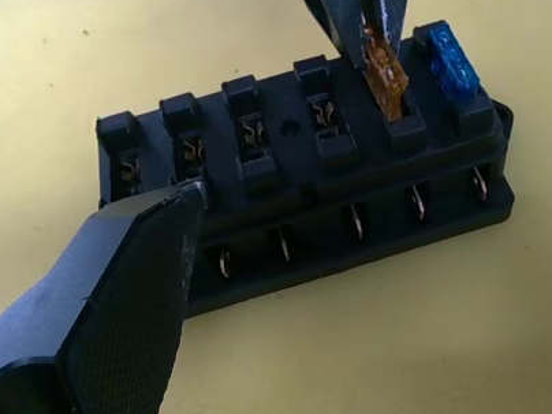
Query: The blue fuse at (451, 63) and the spot at pixel (70, 205): which of them is farther from the lens?
Result: The spot at pixel (70, 205) sits farther back.
Query: Find the distance between the spot at pixel (231, 222) and the blue fuse at (451, 63). (in centimeters)
Result: ~5.8 cm
Query: Not the pixel distance, the real one: how far is the spot at pixel (492, 345) from the amber fuse at (383, 77) in centimeters?
Result: Just about 6.1 cm.
